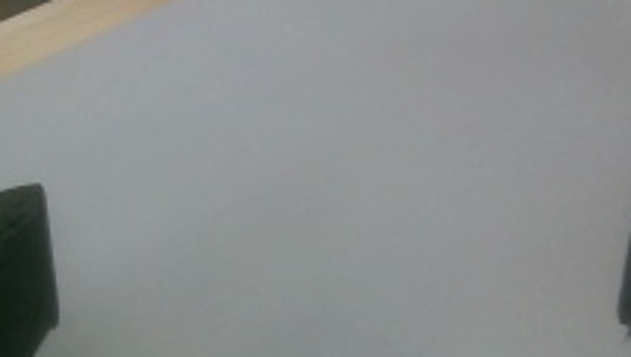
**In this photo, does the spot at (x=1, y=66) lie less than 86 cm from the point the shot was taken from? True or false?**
True

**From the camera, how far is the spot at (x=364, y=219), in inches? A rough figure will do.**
12 in

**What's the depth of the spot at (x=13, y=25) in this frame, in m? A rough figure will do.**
0.46 m

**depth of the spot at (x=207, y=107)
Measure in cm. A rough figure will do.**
36 cm

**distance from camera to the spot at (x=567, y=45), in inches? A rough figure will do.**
16 in

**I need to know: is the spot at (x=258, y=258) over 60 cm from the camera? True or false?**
False

